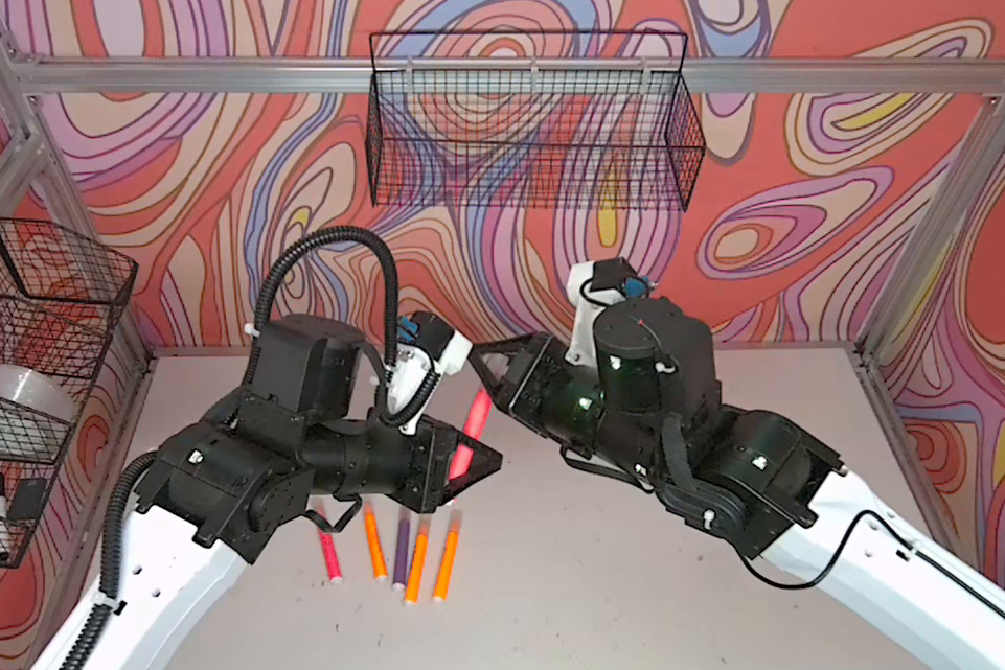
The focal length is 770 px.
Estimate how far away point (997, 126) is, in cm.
97.2
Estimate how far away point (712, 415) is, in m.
0.503
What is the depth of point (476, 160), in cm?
104.2
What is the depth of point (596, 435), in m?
0.536
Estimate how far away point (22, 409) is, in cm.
71.2
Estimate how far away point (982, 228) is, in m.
1.035
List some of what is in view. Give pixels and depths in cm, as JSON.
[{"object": "silver tape roll", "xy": [19, 410], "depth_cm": 71.3}]
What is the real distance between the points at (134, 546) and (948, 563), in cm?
47.3
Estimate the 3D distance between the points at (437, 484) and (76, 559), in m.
0.688
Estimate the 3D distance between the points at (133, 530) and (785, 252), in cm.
103.4
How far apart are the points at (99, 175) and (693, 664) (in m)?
0.987
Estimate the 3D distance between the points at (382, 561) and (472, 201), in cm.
52.0
